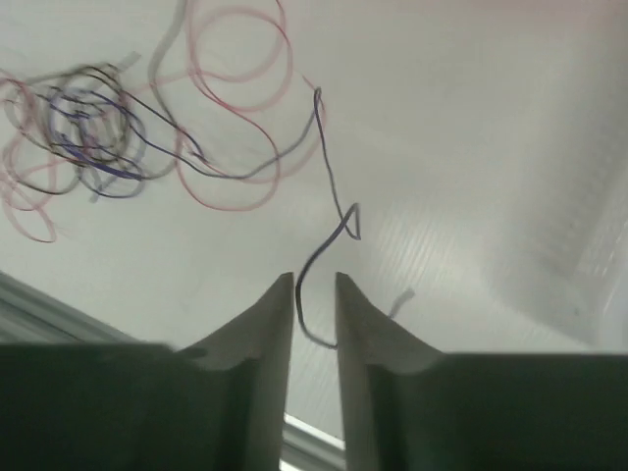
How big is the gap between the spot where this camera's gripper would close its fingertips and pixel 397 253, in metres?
0.17

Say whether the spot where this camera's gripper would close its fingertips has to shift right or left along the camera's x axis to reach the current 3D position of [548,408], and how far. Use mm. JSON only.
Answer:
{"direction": "right", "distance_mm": 20}

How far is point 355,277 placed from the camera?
0.31 metres

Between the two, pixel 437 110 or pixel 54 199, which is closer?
pixel 437 110

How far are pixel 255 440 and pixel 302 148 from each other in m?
0.26

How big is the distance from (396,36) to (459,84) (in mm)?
60

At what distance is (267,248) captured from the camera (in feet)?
1.03

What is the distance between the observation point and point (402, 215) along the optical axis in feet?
0.98

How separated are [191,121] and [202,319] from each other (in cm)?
16.5

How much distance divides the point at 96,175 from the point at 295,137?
6.82 inches

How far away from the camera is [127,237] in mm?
325

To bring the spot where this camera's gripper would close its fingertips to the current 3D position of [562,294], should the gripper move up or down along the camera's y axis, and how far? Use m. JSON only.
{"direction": "down", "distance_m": 0.024}

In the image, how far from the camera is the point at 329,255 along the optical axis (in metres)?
0.31

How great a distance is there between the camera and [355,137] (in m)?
0.30

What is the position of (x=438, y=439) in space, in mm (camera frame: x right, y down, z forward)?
(10, 16, 30)

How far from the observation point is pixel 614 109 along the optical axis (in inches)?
10.91

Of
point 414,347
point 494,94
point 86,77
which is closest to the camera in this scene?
point 414,347

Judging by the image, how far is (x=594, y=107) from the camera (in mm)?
279

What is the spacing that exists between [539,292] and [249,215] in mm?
236

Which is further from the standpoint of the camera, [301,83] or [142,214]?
[142,214]

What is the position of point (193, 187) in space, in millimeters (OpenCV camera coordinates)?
(-100, -43, 315)

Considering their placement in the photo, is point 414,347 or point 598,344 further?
point 598,344

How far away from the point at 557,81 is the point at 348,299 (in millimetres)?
274

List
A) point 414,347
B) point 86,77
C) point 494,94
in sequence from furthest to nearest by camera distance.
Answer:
point 86,77
point 494,94
point 414,347

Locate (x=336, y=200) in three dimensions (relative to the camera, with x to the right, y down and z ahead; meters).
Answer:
(0.017, -0.032, 0.304)

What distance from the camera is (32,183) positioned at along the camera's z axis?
32.9 cm

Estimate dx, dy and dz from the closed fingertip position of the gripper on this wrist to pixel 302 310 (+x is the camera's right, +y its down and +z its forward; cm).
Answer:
(-0.9, 4.0, 16.6)
